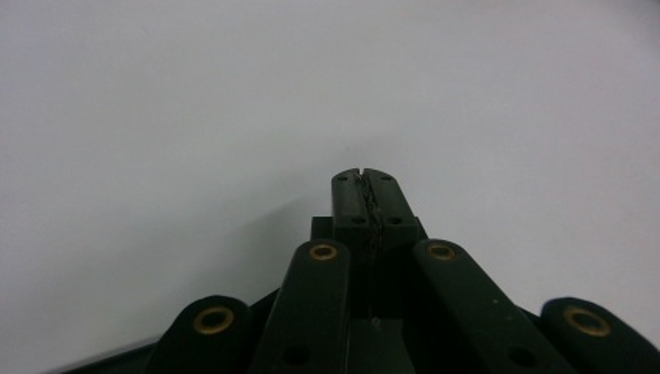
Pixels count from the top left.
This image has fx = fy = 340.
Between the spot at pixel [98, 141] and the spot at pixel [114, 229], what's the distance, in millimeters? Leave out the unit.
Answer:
44
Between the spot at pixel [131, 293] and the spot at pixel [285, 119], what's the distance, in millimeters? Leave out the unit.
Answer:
95
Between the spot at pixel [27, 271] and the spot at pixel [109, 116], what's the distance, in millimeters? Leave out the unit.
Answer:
71
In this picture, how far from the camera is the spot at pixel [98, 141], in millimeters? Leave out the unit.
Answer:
145
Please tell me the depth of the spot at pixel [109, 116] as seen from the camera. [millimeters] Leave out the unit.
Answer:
151
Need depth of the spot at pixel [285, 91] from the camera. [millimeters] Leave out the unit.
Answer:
168
